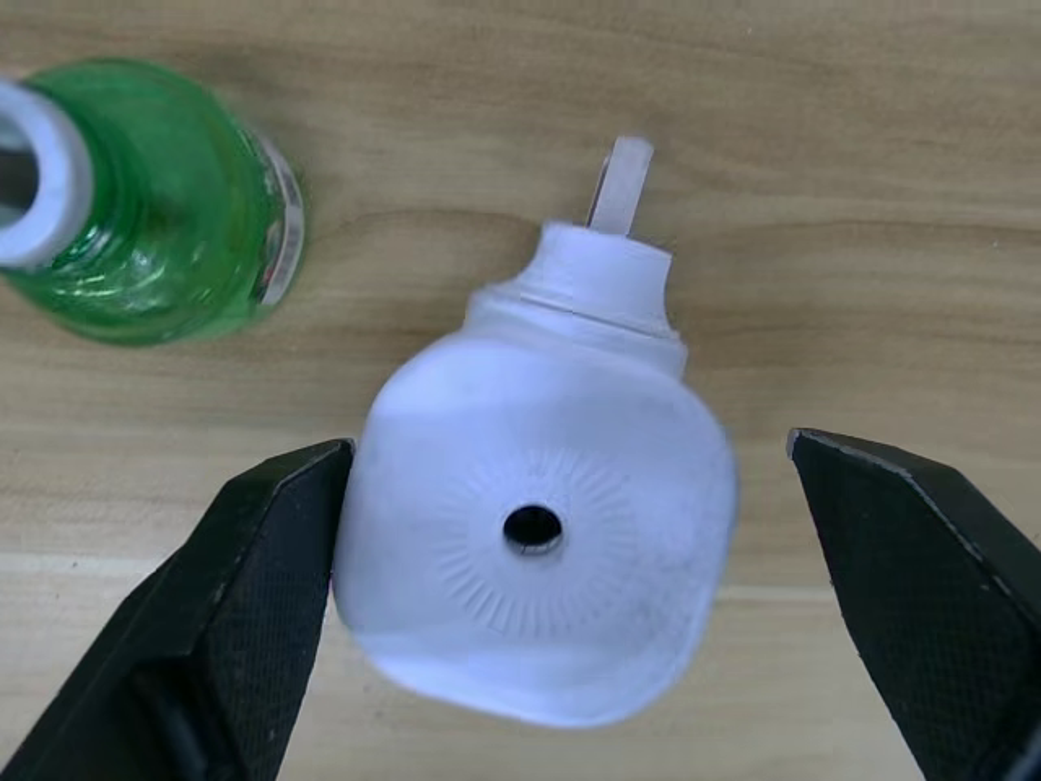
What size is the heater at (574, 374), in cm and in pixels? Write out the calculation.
Real size ≈ 9.2 cm
Opposite edges: (487, 712), (636, 138)
Size in pixels = √((636 − 487)² + (712 − 138)²) = 593 px
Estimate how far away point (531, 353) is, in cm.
8.5
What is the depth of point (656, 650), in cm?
8.6
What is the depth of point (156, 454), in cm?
12.4
